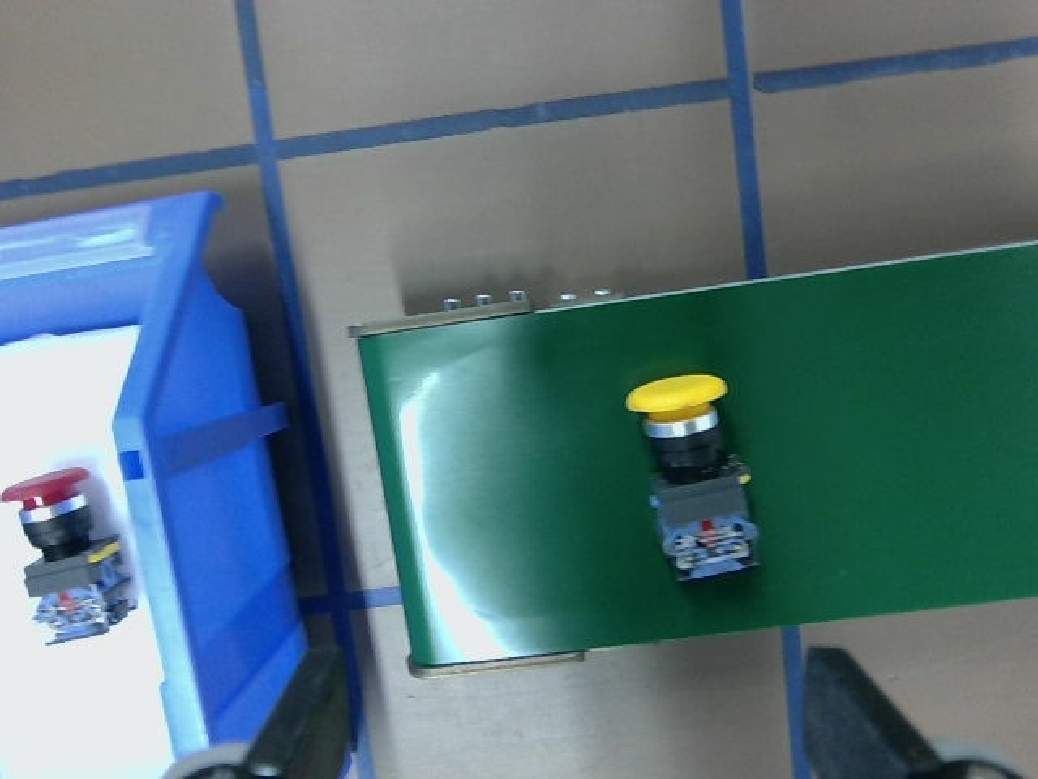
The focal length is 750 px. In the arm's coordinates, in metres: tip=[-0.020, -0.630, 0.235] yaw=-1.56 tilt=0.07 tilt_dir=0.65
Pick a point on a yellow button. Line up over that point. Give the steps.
Yellow button: pixel (675, 398)
Where the gripper would land: (571, 503)
Offset right in the image ≈ 0.043 m
Offset up in the image ≈ 0.047 m
Image right, in the arm's axes = (cos(yaw), sin(yaw)) = (cos(-1.56), sin(-1.56)) = (0.011, -1.000)
Image up, in the arm's axes = (-sin(yaw), cos(yaw)) = (1.000, 0.011)
Move = offset right × image right + offset up × image up = 0.043 × (0.011, -1.000) + 0.047 × (1.000, 0.011) = (0.047, -0.042) m
Goal = tip + move = (-0.020, -0.630) + (0.047, -0.042) = (0.027, -0.672) m
Length of the move = √(0.047² + (-0.042)²) = 0.063 m
Lined up to begin with (within 0.02 m)? 0.063 ≥ 0.02, so no
